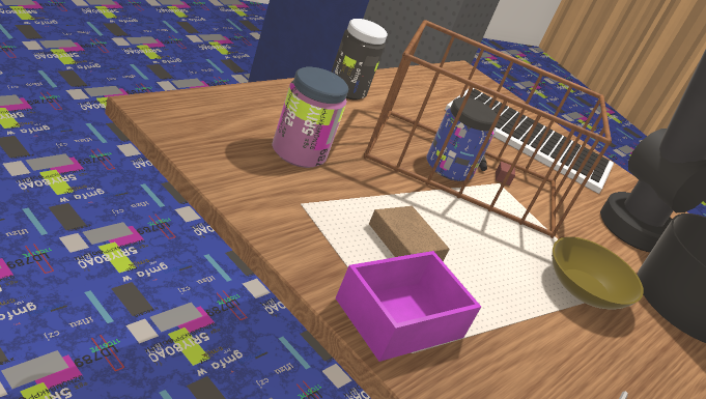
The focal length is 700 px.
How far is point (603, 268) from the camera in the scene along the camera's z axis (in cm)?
93.5

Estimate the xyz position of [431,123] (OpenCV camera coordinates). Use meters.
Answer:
(0.132, -0.127, 1.170)

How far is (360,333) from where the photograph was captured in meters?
0.710

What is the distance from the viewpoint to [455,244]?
898 mm

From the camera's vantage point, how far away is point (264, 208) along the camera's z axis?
0.833 m

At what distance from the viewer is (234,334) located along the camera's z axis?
185.7 centimetres

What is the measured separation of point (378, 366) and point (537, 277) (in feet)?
1.006

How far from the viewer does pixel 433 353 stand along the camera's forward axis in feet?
2.371

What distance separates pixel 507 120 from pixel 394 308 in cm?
59.9

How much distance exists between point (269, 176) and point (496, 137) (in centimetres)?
48.1

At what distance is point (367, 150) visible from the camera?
994mm

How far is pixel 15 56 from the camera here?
260.8 centimetres

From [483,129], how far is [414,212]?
18.9 centimetres

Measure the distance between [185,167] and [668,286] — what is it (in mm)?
638

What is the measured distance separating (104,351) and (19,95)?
3.779 ft

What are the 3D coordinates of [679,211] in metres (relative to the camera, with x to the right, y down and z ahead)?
(0.485, 0.019, 1.018)

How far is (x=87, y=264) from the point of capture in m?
1.895

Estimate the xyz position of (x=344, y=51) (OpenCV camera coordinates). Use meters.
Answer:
(-0.013, -0.234, 1.104)
